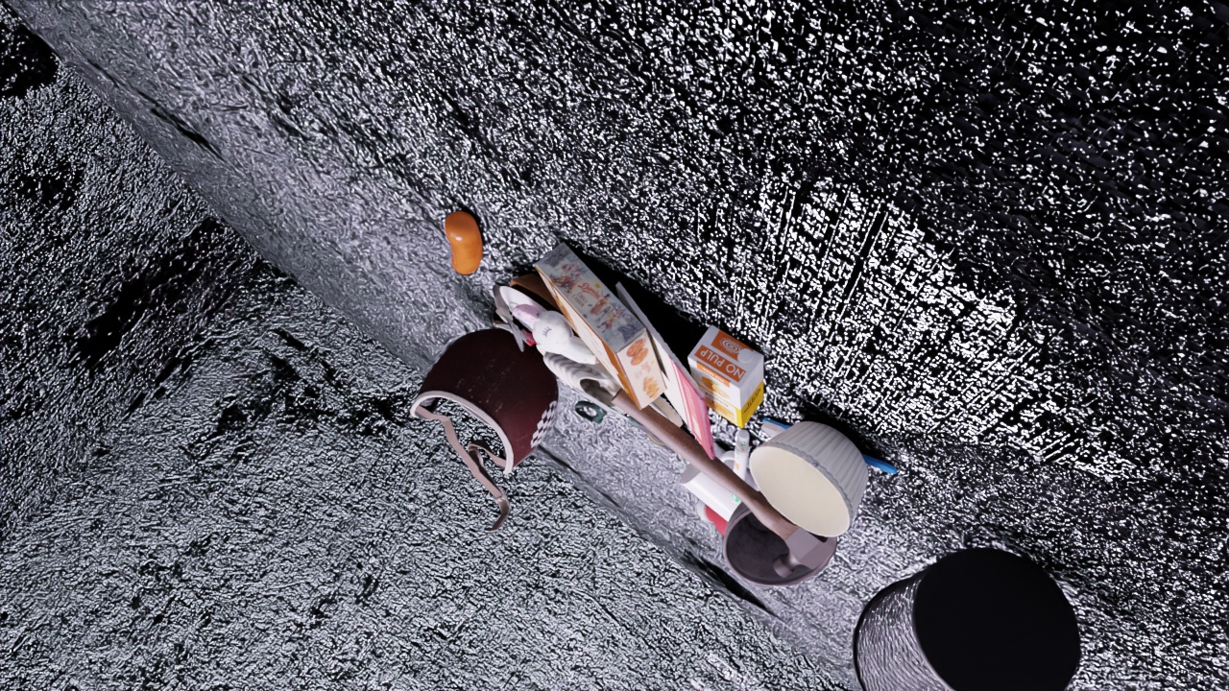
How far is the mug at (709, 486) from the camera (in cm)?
120.1
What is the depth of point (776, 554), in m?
1.117
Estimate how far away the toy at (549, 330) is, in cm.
107.1
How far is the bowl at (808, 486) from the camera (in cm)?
86.8
